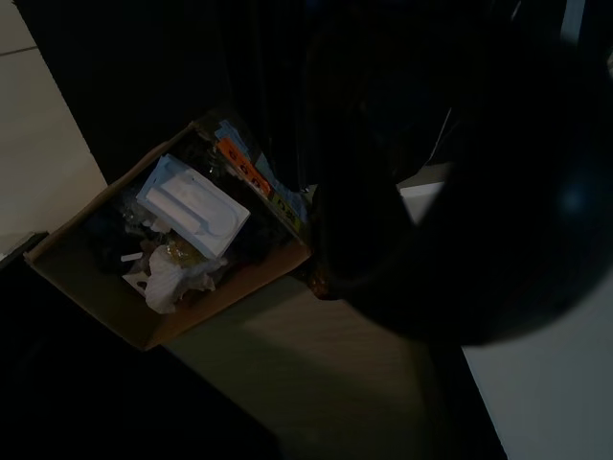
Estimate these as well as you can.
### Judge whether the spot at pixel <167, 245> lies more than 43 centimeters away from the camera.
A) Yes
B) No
A

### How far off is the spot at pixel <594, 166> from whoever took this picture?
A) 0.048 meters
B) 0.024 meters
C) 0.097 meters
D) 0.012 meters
C

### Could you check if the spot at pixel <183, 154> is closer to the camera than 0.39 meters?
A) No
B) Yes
A

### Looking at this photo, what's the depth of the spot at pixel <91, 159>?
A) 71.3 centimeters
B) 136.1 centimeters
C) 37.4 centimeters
A

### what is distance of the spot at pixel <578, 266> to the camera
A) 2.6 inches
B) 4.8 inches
A

